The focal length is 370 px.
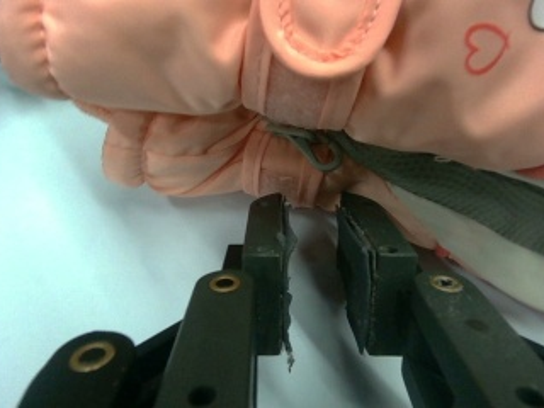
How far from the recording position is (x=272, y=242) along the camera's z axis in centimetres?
7.7

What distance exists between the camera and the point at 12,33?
0.272ft

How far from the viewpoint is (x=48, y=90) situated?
0.304 feet

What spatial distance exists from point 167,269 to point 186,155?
0.04m

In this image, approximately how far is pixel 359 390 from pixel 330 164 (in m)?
0.06

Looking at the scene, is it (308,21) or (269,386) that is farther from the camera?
(269,386)

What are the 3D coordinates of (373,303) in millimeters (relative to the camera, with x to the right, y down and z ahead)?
(20, 20, 74)

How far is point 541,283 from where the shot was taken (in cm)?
8.4

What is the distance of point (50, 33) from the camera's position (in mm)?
81

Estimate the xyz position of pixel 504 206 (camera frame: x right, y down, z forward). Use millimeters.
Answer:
(61, 1, 95)

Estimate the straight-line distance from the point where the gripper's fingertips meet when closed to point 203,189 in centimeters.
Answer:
3.8

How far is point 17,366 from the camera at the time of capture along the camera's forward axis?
11.0 centimetres

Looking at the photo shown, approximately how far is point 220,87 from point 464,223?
73 mm

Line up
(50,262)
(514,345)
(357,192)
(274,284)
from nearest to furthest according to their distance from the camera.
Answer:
(514,345)
(274,284)
(357,192)
(50,262)

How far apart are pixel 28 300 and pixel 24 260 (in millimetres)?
15

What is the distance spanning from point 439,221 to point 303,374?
5.7cm

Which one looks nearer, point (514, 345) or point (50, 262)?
point (514, 345)

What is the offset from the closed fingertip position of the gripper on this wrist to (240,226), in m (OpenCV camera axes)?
(-0.022, 0.002, 0.016)

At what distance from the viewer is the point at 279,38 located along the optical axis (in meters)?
0.07

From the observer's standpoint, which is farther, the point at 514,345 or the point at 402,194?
the point at 402,194

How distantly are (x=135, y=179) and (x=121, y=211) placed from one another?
0.02 metres

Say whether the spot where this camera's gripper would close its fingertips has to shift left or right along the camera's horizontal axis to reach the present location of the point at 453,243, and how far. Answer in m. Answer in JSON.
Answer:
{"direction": "right", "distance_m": 0.034}

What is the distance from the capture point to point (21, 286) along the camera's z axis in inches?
4.83

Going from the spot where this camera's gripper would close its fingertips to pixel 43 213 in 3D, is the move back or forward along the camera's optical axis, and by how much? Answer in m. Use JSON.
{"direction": "forward", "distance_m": 0.024}

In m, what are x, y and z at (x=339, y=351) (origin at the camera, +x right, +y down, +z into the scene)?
(0.020, 0.043, 0.108)

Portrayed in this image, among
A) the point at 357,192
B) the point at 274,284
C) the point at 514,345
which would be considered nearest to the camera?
the point at 514,345

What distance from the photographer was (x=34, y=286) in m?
0.12
